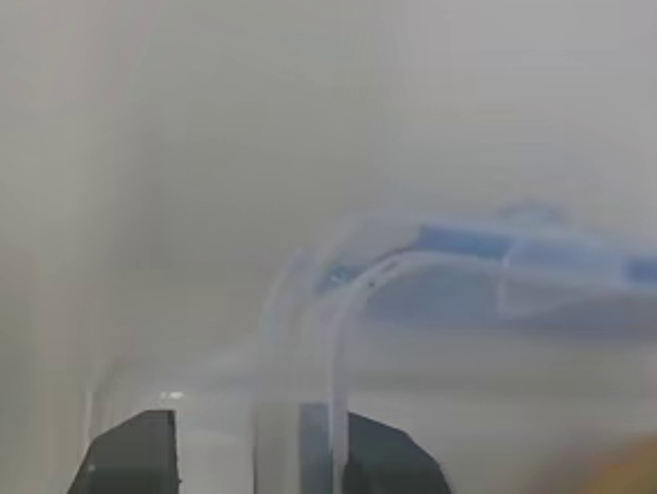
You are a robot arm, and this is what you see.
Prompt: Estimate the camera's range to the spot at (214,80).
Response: That's 14.9 centimetres.

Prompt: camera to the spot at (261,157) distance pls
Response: The depth is 15.1 centimetres.

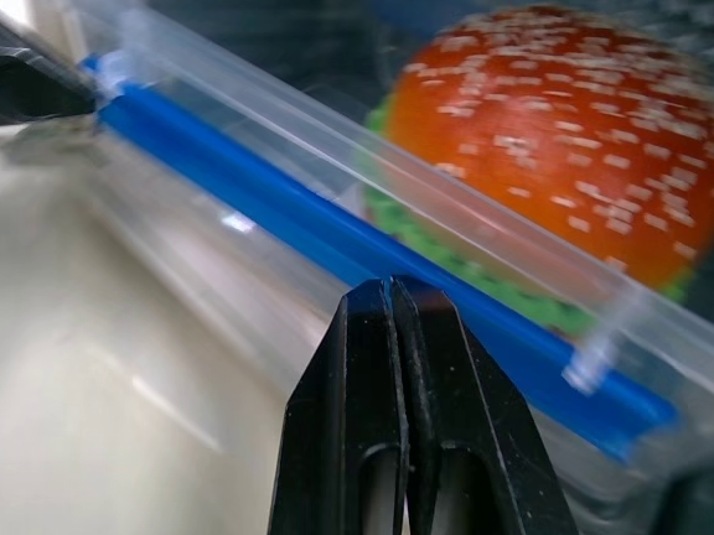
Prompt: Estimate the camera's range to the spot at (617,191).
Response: That's 10.1 centimetres.

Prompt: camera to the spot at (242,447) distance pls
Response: The depth is 16.1 centimetres.

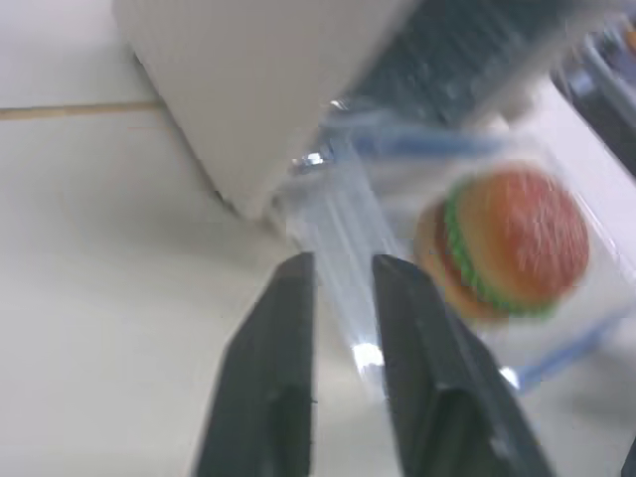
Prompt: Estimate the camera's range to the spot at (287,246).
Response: That's 23.1 centimetres.

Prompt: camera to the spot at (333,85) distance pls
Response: The depth is 14.4 centimetres.

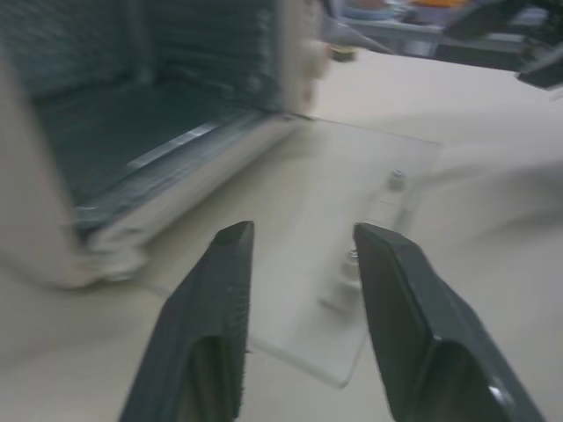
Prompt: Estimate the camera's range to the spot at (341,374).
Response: That's 17.1 centimetres.

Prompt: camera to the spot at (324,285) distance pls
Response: The depth is 21.7 centimetres.

